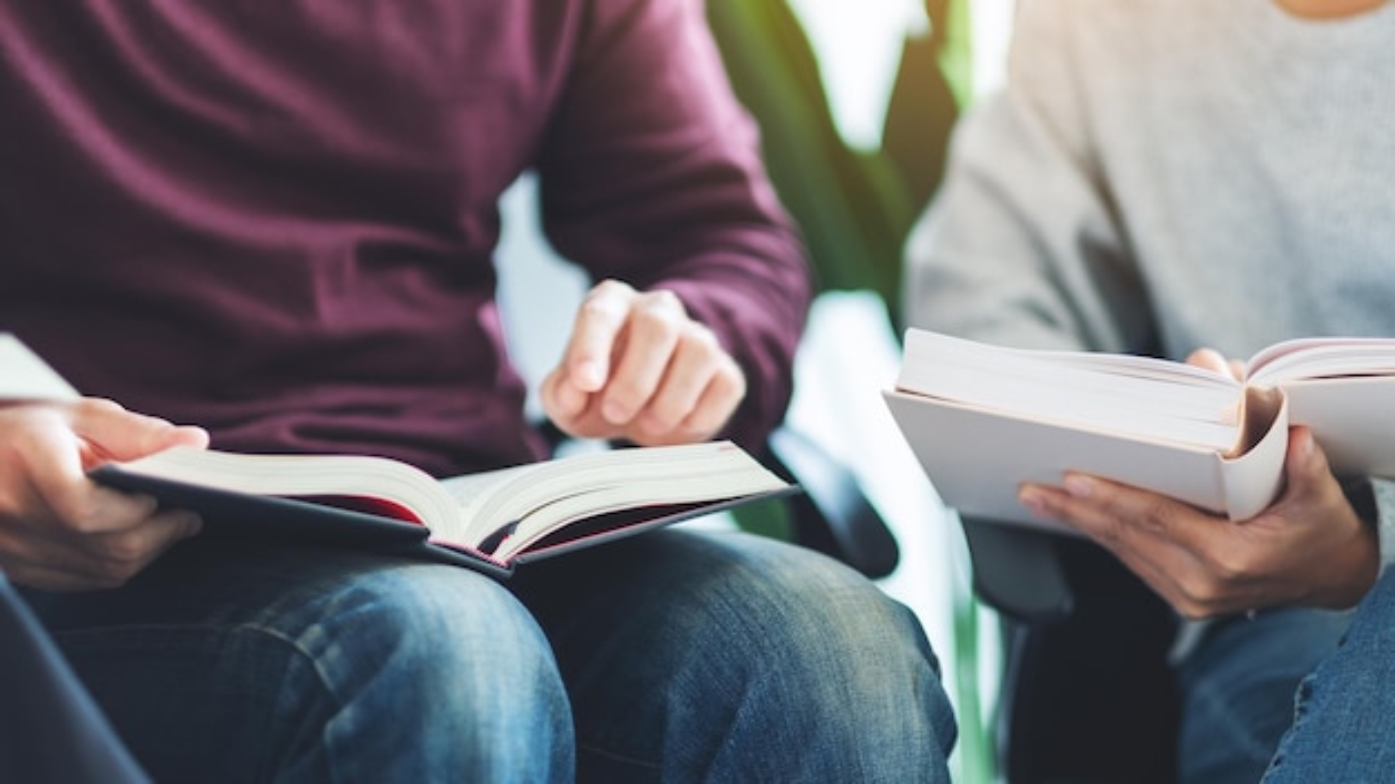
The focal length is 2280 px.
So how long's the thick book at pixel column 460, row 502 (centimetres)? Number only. 31.0
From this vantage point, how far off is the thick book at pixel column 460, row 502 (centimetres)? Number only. 104.5
